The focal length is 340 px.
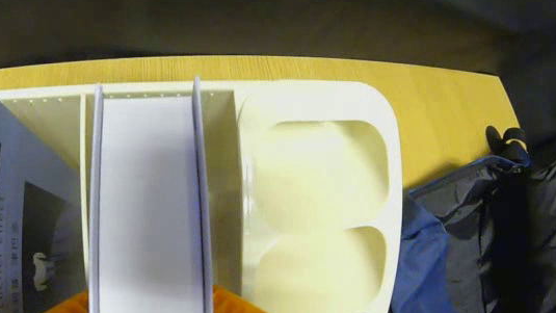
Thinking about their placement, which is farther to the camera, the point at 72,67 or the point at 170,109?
the point at 72,67

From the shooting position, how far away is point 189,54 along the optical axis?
386 millimetres

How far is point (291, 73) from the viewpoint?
407mm

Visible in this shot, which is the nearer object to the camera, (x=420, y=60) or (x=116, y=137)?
(x=116, y=137)

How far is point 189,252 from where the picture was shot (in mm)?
101

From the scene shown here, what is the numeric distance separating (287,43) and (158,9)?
0.167 metres

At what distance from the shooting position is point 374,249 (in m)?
0.160

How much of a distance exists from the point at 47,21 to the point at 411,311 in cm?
54.0

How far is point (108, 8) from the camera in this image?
10.70 inches

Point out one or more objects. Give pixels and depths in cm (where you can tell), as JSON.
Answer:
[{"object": "white bookshelf", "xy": [325, 186]}, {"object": "upright white book", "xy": [151, 267], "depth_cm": 9.5}]

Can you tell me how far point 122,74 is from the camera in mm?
341

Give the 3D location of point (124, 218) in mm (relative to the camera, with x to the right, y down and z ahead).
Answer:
(-49, 24, 98)

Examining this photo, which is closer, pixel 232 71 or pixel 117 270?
pixel 117 270

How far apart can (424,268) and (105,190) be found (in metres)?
0.341

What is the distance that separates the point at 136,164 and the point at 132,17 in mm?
274

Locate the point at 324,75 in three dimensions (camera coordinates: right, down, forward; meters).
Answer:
(0.066, -0.116, 0.418)

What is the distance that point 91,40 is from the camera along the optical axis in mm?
313

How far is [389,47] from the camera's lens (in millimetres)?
426
